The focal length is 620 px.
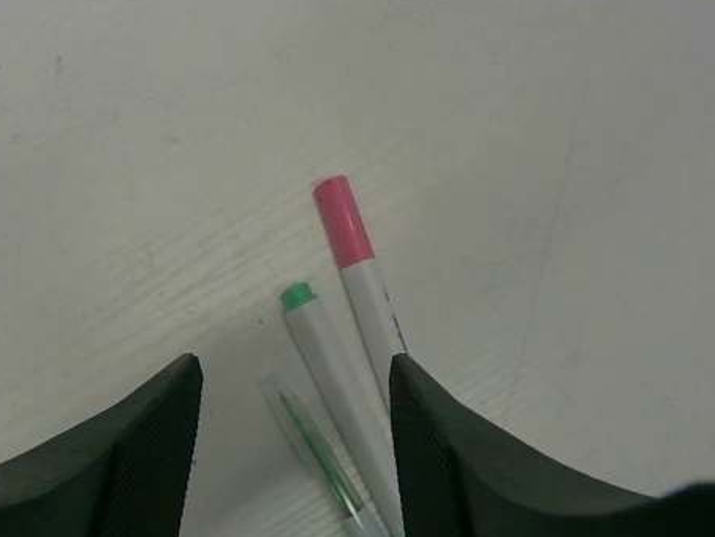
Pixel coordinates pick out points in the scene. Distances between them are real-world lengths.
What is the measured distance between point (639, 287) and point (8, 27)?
0.786ft

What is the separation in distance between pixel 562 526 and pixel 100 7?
0.724 feet

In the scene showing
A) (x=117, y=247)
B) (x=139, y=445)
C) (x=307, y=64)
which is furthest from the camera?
(x=307, y=64)

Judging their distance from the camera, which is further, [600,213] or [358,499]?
[600,213]

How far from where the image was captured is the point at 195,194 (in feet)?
0.68

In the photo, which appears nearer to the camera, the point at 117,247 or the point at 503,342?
the point at 117,247

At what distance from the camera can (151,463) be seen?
97 mm

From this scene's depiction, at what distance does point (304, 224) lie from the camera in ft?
0.69

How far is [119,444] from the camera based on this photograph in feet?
0.29

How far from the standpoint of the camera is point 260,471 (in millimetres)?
200

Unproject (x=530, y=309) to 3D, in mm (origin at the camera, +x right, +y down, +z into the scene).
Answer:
(62, 15, 224)

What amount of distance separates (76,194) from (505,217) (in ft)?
0.49

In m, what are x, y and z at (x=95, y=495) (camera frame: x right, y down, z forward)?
(-0.033, 0.028, 0.074)

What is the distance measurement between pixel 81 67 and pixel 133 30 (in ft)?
0.07

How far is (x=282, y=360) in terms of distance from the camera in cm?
20.5

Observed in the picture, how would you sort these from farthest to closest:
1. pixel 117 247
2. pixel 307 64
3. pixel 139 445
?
pixel 307 64, pixel 117 247, pixel 139 445

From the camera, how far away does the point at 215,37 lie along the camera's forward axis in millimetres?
214

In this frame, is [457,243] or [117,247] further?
[457,243]

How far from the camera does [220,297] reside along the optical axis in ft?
0.67

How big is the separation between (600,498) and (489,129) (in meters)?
0.18

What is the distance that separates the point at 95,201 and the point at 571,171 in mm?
169

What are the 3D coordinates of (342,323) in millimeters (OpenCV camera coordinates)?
(-5, 19, 210)

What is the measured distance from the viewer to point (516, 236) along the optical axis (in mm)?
227
